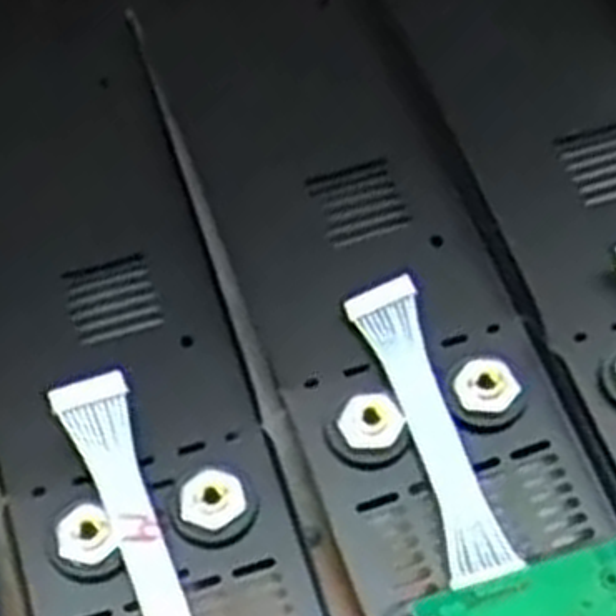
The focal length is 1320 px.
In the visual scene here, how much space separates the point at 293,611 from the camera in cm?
43.4

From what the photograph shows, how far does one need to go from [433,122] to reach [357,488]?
159 mm

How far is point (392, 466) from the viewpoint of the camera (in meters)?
0.47

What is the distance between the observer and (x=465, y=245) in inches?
20.38

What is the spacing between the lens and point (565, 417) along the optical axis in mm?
475

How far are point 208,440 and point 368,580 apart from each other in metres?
0.08

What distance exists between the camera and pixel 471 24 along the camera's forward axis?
597mm

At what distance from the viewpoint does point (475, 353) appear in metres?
0.49

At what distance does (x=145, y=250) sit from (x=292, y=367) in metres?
0.08

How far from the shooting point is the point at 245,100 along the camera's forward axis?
1.830ft

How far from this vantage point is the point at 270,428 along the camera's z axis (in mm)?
476

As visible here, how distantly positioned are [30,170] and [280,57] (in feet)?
0.38

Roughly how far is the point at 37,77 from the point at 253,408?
7.24 inches

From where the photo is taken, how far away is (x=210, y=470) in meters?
0.46

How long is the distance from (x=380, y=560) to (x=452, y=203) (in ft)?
0.49

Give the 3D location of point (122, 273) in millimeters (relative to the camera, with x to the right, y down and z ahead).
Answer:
(-73, -13, 520)

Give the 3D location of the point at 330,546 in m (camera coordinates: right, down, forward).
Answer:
(0.008, 0.084, 0.459)

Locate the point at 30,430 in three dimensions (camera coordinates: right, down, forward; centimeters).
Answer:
(-10.1, 4.5, 47.5)
